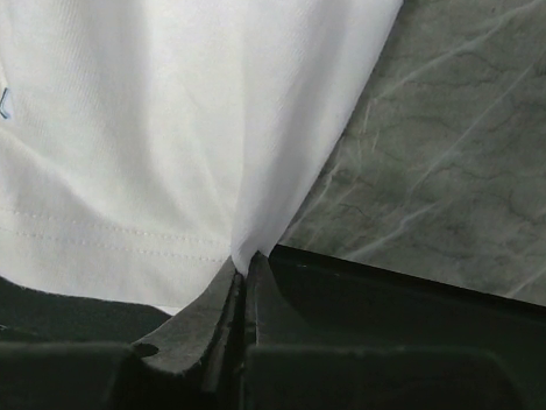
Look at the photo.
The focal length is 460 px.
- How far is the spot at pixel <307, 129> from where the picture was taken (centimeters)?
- The spot at pixel <307, 129> sits about 12.3 centimeters away.
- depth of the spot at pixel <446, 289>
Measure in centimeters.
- About 14.9 centimeters from the camera.
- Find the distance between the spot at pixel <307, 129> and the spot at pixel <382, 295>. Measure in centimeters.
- Close to 6.4 centimeters.
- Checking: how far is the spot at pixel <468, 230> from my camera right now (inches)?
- Roughly 5.4 inches.
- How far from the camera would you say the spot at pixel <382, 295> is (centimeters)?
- Depth: 15.3 centimeters.
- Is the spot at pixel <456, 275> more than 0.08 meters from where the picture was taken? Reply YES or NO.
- YES
